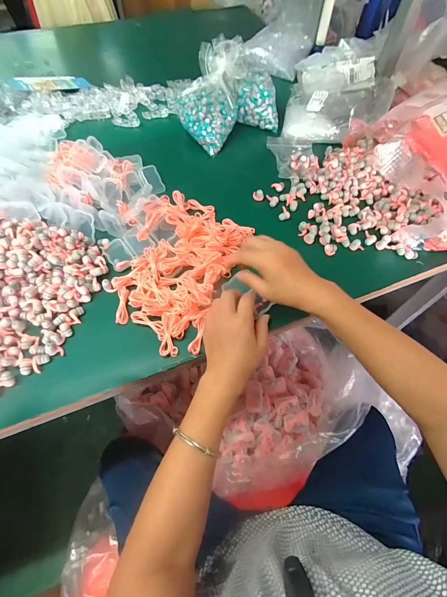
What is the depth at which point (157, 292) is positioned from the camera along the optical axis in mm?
421

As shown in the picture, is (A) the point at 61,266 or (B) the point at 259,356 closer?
(B) the point at 259,356

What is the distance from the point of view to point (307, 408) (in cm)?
70.3

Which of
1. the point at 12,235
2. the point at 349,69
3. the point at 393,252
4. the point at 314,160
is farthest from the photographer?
the point at 349,69

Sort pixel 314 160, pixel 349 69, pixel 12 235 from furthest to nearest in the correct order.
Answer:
pixel 349 69, pixel 314 160, pixel 12 235

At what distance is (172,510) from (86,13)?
2179 mm

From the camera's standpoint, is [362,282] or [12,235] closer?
[12,235]

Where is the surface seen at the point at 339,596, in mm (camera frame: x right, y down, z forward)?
(94, 243, 242)

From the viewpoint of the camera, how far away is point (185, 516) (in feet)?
0.925

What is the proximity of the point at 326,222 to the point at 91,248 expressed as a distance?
0.403m

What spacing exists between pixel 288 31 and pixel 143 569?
1.146m

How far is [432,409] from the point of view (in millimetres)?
303

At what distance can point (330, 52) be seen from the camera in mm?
752

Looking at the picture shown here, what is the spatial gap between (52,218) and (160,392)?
1.504ft

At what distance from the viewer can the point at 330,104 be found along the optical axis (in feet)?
2.190

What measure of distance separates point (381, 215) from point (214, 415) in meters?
0.454

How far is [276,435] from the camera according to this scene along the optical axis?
2.108ft

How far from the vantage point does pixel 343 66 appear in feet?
2.298

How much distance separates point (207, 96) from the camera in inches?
24.63

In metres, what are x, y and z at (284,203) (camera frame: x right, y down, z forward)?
(0.115, -0.178, 0.558)

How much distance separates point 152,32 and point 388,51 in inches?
64.75

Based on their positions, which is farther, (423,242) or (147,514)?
(423,242)

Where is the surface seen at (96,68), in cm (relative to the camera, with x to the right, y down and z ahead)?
(-79.3, -143.6, 185.5)
